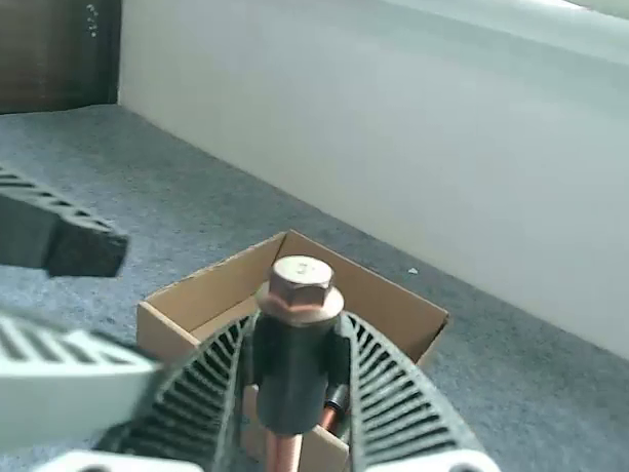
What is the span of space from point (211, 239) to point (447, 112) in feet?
0.876

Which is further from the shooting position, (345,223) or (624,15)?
(345,223)

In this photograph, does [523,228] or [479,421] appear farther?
[523,228]

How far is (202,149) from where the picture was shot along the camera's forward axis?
2.176 feet

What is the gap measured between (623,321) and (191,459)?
1.498 feet

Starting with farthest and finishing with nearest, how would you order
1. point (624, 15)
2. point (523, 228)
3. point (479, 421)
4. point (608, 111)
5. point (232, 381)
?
point (523, 228) → point (608, 111) → point (624, 15) → point (479, 421) → point (232, 381)

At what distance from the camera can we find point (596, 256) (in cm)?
41.4

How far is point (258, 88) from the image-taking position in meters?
0.577

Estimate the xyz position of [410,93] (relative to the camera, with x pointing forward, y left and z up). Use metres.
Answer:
(0.469, -0.098, 0.144)

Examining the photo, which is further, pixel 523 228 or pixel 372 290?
pixel 523 228

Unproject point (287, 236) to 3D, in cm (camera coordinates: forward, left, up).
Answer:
(39.9, 2.3, 0.0)

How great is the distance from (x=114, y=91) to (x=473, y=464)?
2.577 ft

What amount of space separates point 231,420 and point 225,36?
577 millimetres

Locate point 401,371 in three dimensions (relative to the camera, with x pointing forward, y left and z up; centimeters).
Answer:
(9.8, -1.8, -2.9)

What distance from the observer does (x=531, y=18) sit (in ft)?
1.181

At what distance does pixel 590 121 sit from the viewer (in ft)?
1.270

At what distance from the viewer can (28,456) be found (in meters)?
0.242

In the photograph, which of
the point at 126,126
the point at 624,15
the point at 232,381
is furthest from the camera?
the point at 126,126

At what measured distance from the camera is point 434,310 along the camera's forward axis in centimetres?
33.9

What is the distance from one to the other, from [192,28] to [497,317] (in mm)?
513

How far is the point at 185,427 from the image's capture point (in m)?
0.083

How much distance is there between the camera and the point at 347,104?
51.3cm

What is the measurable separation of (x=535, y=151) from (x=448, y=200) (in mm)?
94
